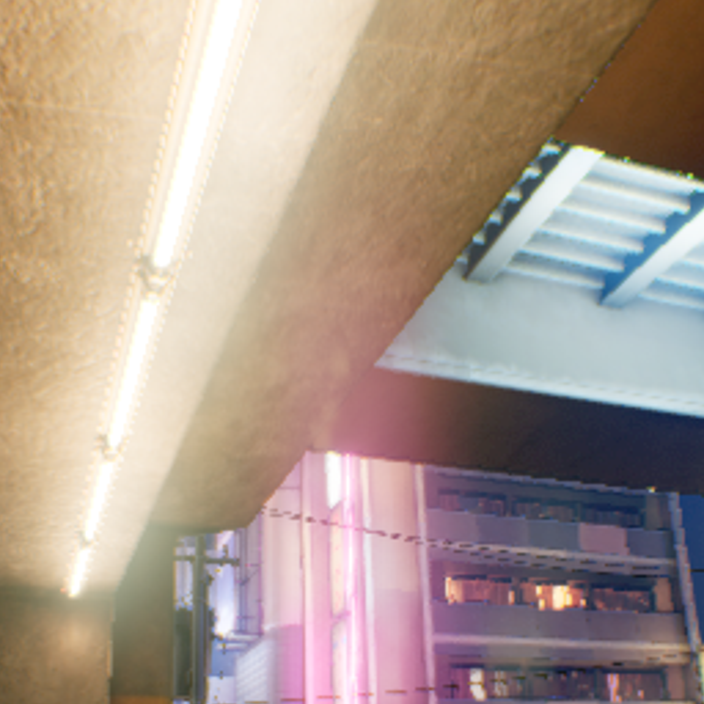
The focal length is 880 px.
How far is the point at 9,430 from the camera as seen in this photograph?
6797mm

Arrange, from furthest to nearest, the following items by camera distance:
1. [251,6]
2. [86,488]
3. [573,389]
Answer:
[573,389] > [86,488] > [251,6]

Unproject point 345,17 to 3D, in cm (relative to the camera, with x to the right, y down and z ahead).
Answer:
(-3, -122, 373)

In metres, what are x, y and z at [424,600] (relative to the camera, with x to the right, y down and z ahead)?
(2.33, 7.98, 27.06)

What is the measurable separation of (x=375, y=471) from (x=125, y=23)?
2597cm

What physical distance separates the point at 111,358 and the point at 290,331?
150 centimetres

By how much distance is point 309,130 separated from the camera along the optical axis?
166 inches

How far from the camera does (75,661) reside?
10767mm

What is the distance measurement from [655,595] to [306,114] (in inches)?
1261

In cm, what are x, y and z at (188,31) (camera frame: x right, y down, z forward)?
(-63, -117, 372)

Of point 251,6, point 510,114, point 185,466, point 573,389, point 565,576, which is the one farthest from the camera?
point 565,576

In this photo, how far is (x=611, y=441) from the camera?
11051mm

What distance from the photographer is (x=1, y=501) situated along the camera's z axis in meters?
8.14

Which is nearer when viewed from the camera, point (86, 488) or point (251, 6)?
point (251, 6)

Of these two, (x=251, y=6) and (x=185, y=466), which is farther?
(x=185, y=466)

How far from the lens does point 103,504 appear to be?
8181 mm

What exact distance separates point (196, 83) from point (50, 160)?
2.84 feet

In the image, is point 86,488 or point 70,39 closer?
point 70,39

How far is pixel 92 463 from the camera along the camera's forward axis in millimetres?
7361

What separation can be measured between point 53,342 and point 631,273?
6733 millimetres

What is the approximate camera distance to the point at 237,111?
4115 mm

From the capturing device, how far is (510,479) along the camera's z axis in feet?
100

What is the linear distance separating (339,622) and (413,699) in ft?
12.0
